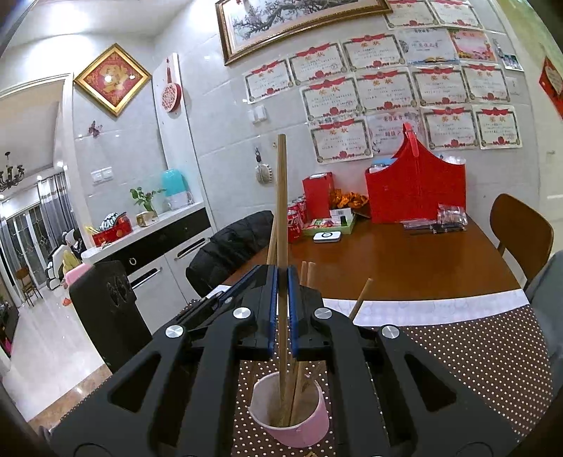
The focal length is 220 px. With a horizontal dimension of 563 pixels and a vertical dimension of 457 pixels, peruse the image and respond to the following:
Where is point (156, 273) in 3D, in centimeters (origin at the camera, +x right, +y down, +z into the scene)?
(-73.0, 32.8, 107.4)

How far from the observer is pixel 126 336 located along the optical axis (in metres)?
0.09

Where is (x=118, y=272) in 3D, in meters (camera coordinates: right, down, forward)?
(-0.131, 0.045, 0.133)

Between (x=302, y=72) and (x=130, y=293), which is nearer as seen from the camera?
(x=130, y=293)

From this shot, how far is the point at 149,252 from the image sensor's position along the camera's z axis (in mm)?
1055

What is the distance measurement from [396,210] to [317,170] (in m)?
0.44

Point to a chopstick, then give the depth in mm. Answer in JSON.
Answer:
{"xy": [281, 196], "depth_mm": 156}

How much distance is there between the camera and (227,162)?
1274 mm

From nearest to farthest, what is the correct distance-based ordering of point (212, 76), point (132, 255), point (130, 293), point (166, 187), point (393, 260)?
1. point (130, 293)
2. point (393, 260)
3. point (132, 255)
4. point (212, 76)
5. point (166, 187)

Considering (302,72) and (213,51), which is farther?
(213,51)

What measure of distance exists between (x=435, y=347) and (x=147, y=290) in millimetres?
1288

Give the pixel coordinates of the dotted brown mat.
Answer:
(492,354)

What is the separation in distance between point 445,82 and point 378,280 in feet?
2.92

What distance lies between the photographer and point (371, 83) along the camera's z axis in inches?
30.44

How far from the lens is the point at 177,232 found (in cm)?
124.5

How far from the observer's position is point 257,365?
322mm

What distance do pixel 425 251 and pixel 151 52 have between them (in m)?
2.30

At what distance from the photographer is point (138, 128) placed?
49.61 inches

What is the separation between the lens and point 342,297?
45.4cm
